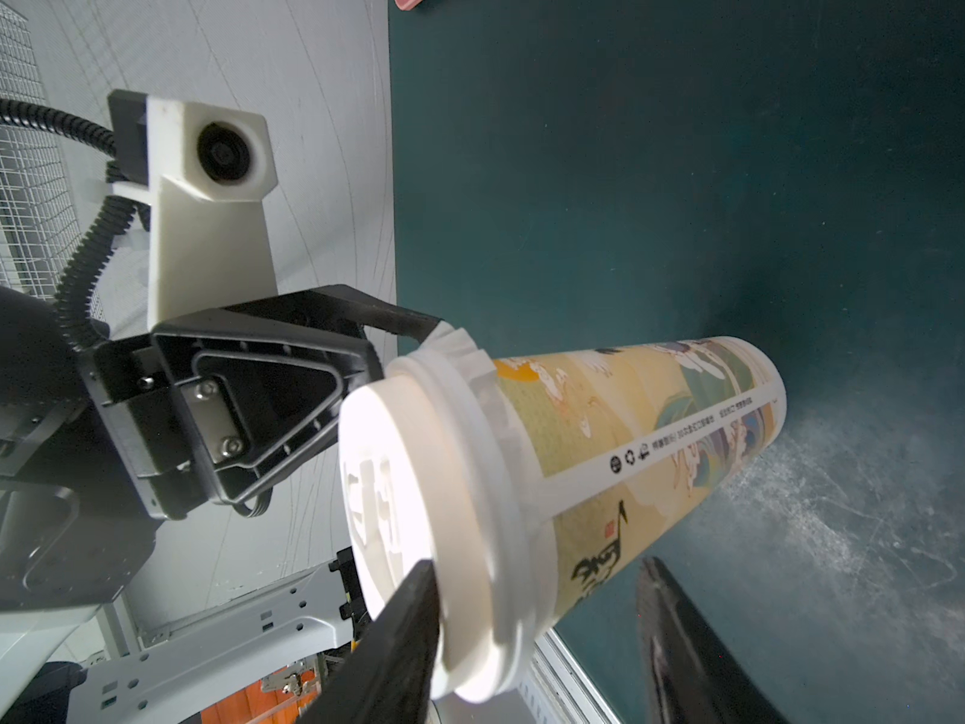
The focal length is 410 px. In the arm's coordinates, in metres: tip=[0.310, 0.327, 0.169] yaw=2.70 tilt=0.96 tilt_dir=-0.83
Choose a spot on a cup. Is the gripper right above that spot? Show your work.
Cup: pixel (521, 469)
Spot straight below the gripper: (526, 589)
Error right in the image ≈ -0.003 m
Error up in the image ≈ 0.026 m
Image right, in the arm's axes = (cos(yaw), sin(yaw)) = (cos(2.70), sin(2.70)) = (-0.904, 0.427)
Image up, in the arm's axes = (-sin(yaw), cos(yaw)) = (-0.427, -0.904)
Move = error right · image right + error up · image up = -0.003 · (-0.904, 0.427) + 0.026 · (-0.427, -0.904) = (-0.008, -0.025) m
Target = tip + move = (0.310, 0.327) + (-0.008, -0.025) = (0.302, 0.302) m
Distance to move = √((-0.008)² + (-0.025)²) = 0.026 m
Lined up (within 0.02 m)? 0.026 ≥ 0.02, so no
